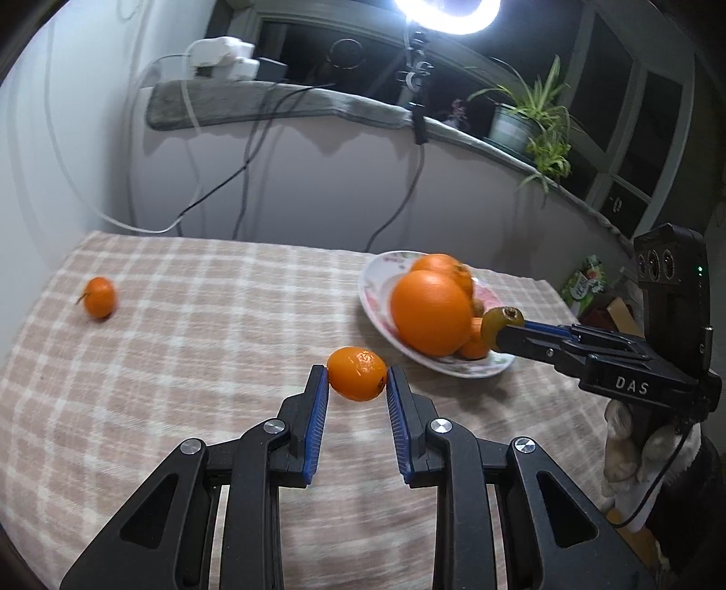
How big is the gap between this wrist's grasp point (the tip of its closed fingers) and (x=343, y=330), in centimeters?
12.6

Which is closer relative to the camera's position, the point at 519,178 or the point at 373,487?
the point at 373,487

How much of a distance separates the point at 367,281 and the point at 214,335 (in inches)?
5.97

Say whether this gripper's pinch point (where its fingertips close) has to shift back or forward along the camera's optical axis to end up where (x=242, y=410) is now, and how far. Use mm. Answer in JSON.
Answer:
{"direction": "forward", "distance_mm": 42}

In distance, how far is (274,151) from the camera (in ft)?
1.271

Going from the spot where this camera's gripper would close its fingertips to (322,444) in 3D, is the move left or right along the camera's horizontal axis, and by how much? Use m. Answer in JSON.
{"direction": "left", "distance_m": 0.023}

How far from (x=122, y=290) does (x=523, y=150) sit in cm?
74.3

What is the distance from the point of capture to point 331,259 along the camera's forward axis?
337mm

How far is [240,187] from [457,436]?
474mm

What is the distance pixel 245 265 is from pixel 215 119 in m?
0.261

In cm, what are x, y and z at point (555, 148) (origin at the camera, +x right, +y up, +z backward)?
(35.4, 27.5, -35.0)

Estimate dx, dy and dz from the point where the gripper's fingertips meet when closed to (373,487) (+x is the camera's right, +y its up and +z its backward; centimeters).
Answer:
(1.0, -8.7, -2.3)

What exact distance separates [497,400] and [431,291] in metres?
0.132

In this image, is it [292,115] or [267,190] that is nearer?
[292,115]

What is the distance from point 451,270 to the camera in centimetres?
26.6

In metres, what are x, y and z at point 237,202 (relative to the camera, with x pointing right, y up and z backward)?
(-0.209, 0.173, -0.433)

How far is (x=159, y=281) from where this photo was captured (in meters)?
0.231

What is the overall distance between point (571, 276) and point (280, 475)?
1.009 metres

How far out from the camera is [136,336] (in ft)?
0.592

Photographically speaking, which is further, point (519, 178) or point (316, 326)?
point (519, 178)

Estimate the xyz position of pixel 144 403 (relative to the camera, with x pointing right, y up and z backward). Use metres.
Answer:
(-0.151, -0.072, -0.146)

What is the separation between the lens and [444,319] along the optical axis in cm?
20.5

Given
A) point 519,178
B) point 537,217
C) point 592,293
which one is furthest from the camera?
point 592,293

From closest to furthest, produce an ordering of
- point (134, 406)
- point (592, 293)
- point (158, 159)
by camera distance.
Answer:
point (134, 406)
point (158, 159)
point (592, 293)

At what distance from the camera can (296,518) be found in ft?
0.415

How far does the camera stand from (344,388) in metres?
0.115

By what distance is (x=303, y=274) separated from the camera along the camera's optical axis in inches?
11.84
